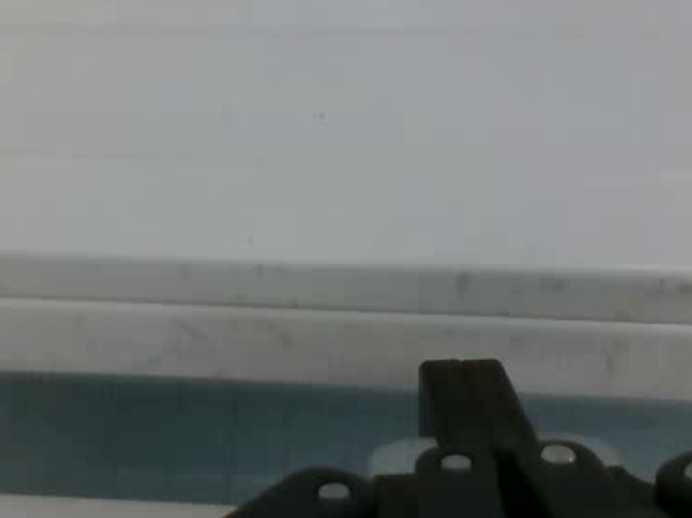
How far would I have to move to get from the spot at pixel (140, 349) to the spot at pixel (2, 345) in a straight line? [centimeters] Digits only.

2.8

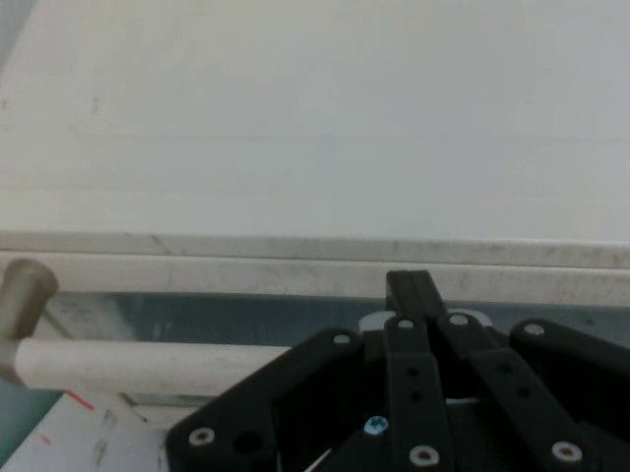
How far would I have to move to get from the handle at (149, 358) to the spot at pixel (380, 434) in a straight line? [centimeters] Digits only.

13.9

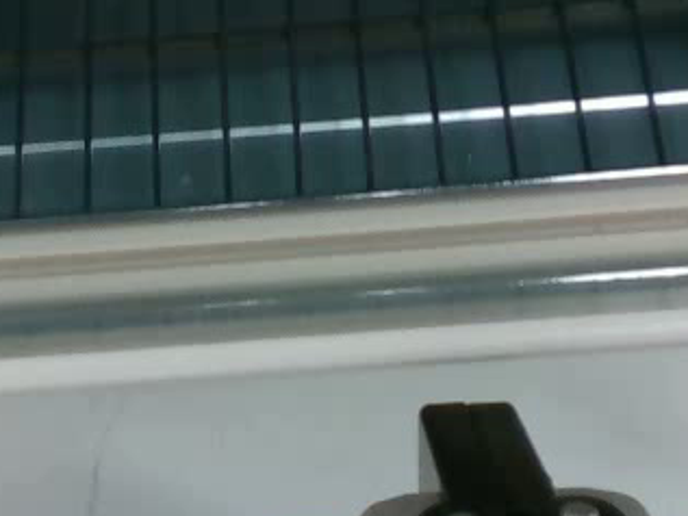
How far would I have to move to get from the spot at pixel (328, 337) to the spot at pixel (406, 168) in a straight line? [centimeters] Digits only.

17.7

